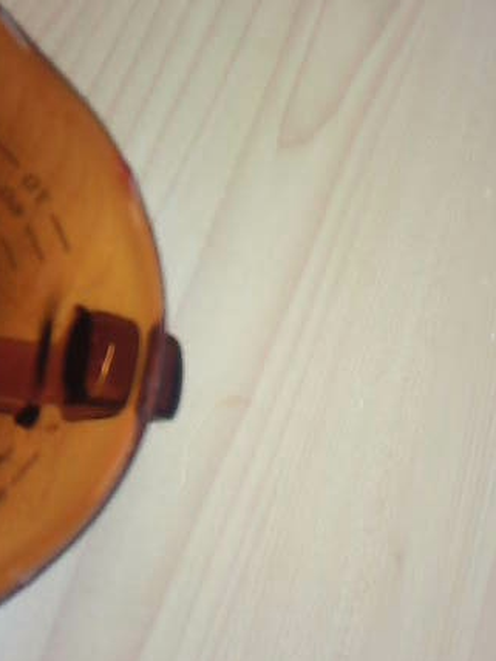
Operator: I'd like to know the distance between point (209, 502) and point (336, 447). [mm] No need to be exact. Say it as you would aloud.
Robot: Fifty-five millimetres.
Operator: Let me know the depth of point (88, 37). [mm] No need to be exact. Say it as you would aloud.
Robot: One hundred fifty-six millimetres.
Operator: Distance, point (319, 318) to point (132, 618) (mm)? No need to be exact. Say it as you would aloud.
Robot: One hundred one millimetres.
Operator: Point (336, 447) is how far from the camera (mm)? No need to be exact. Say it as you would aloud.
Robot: Two hundred fourteen millimetres.
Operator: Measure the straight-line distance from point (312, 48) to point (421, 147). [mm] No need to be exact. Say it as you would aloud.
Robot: Sixty-eight millimetres.
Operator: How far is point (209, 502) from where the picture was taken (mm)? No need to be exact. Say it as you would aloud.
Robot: One hundred seventy-two millimetres.
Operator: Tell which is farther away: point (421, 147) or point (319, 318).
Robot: Point (421, 147).
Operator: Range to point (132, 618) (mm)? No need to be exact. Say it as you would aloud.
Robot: One hundred fifty-two millimetres.
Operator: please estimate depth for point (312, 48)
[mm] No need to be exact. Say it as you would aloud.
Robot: Two hundred twenty-one millimetres.
